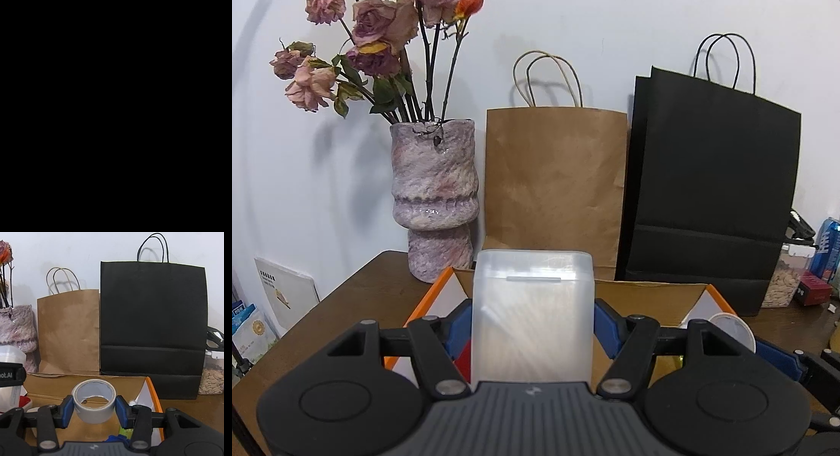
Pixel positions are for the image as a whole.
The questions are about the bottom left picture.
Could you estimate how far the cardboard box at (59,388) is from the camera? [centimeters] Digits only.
35.0
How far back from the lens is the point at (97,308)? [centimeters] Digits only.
40.7
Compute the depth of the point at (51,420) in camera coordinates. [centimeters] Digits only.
7.2
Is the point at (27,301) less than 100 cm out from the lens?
yep
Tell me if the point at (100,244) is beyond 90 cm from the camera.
nope
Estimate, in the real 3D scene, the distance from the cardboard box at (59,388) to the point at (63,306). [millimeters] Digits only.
226
